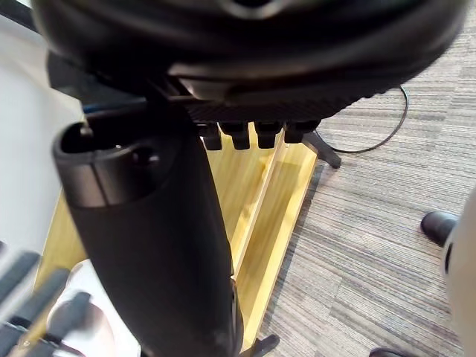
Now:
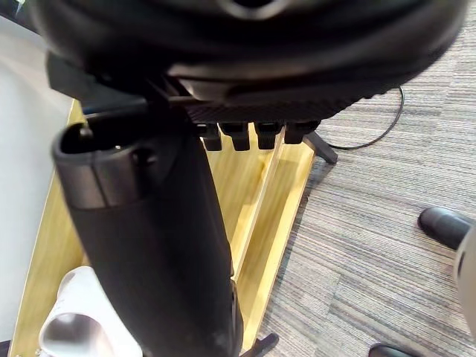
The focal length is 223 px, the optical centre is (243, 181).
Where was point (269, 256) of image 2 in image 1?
[271, 257]
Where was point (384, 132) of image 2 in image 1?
[388, 136]
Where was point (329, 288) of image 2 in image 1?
[330, 291]
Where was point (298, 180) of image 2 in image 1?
[300, 183]
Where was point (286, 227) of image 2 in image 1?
[288, 229]
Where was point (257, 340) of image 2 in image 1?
[257, 340]
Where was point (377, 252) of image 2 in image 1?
[379, 256]
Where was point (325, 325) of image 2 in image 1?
[325, 328]
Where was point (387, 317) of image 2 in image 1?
[388, 322]
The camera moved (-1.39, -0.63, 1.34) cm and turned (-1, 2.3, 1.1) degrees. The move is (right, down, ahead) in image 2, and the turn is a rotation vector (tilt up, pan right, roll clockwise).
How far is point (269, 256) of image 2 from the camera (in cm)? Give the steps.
In image 1: (271, 257)
Lens distortion: small
Corrected for the turn = (271, 257) rotated by (1, -2.3, -1.1) degrees = (263, 252)
Disparity in x = 263 - 269 = -6 px, too small to triangulate
Depth: about 55.6 cm
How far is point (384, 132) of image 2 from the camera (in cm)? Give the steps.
In image 1: (388, 136)
Lens distortion: small
Corrected for the turn = (388, 136) rotated by (1, -2.3, -1.1) degrees = (375, 130)
Disparity in x = 375 - 384 = -9 px, too small to triangulate
Depth: about 55.0 cm
